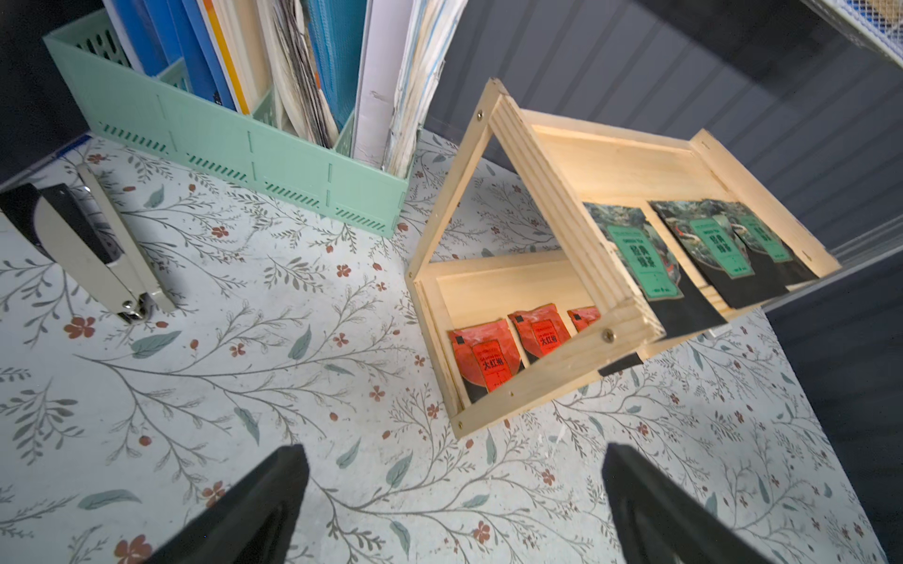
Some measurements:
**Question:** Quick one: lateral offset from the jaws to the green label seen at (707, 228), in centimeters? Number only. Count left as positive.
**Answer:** -20.1

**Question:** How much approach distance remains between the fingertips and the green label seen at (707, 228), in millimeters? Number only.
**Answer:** 176

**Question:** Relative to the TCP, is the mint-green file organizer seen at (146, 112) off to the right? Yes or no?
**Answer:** no

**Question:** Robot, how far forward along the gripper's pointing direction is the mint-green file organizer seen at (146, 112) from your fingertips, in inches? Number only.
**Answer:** 11.2

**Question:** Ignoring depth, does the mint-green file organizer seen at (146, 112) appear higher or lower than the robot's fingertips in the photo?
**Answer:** higher

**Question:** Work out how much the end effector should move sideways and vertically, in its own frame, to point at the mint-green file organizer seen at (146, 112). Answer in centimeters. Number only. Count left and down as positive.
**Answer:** 29.9, -8.7

